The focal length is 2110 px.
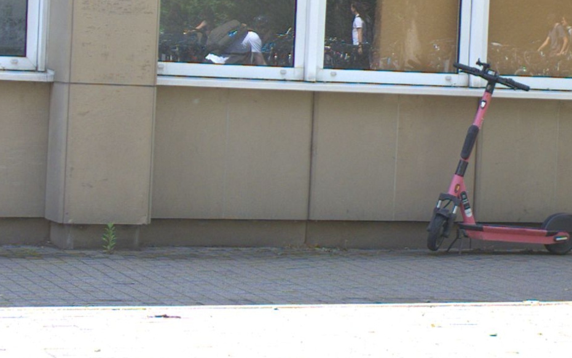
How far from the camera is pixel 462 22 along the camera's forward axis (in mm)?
13925

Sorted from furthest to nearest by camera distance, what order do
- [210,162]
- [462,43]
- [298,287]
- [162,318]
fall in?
[462,43]
[210,162]
[298,287]
[162,318]

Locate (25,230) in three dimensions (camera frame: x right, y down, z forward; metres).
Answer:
(-1.58, 0.31, 12.75)

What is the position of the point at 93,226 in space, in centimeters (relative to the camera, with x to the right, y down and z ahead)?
(-115, 28, 1249)

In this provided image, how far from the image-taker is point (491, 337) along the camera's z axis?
34.9ft

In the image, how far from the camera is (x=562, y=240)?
13.6 metres

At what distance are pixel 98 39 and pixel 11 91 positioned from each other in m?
0.64

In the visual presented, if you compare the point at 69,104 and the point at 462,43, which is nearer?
the point at 69,104

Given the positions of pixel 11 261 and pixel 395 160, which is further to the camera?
pixel 395 160

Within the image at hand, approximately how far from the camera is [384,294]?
11.9m

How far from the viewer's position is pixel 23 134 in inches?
497

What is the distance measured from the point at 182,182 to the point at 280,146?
682 mm

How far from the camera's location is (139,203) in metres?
12.6

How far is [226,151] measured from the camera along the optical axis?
1313 centimetres

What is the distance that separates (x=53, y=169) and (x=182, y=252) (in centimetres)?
100

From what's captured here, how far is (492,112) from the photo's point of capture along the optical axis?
13507 millimetres

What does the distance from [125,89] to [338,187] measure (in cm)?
169

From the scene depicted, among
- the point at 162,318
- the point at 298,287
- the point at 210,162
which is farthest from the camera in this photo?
the point at 210,162

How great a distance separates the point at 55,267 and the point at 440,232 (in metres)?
2.76

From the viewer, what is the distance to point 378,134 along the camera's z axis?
44.3ft

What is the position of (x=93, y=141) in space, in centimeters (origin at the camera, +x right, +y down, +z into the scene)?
(-114, -22, 1243)

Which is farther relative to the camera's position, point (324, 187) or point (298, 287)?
point (324, 187)

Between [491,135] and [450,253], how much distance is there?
812mm
